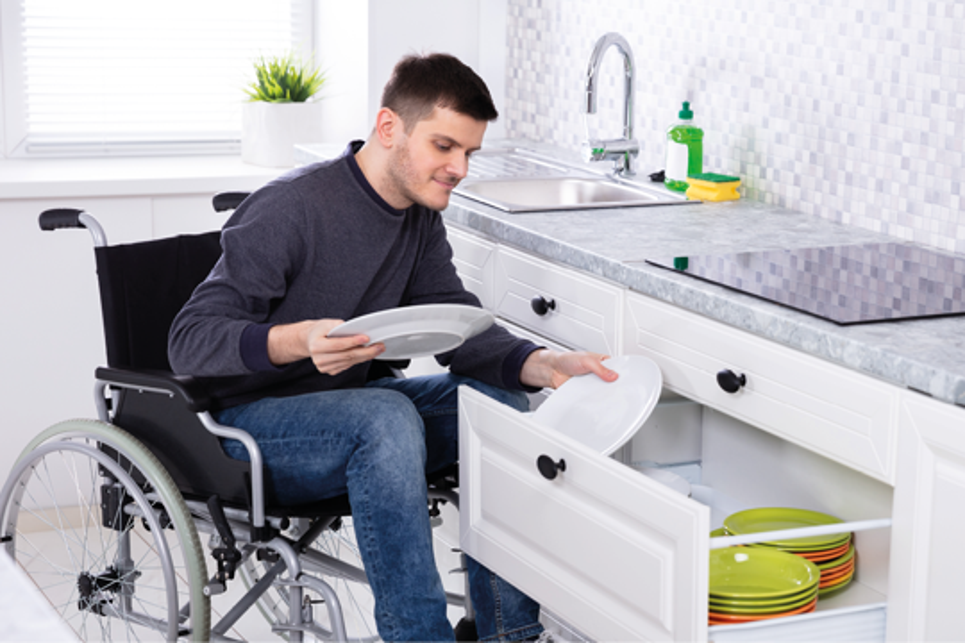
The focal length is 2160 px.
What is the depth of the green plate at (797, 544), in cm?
355.3
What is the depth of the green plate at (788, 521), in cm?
368.8
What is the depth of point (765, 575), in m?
3.526
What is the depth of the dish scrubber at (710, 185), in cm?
435.1
